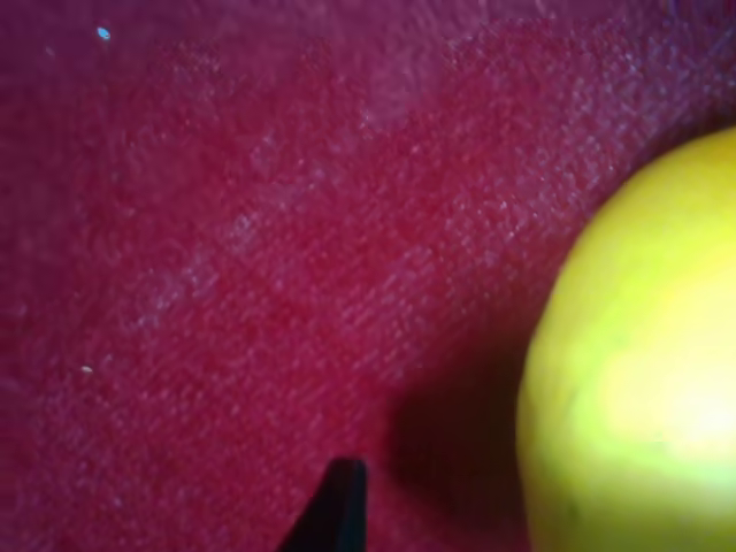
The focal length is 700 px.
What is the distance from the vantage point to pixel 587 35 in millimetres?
122

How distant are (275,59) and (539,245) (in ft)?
0.194

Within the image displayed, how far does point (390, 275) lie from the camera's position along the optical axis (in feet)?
0.436

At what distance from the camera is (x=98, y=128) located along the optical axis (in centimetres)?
13.3

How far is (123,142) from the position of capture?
133 mm

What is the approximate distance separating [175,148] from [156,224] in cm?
1.5

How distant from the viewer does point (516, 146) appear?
0.415ft

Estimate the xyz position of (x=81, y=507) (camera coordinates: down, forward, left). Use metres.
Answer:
(0.048, 0.148, 0.062)

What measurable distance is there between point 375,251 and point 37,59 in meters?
0.073

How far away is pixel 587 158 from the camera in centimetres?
12.6

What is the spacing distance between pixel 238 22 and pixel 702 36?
0.266ft

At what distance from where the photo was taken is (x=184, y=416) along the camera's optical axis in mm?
142

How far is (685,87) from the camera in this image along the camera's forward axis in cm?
12.2

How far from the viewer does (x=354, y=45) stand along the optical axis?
0.126 meters

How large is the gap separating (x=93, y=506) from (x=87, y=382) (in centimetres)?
2.7

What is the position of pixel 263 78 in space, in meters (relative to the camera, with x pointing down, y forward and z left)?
(-0.037, 0.128, 0.020)

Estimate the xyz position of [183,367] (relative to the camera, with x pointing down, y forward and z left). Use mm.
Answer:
(17, 140, 38)

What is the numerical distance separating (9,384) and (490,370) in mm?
97
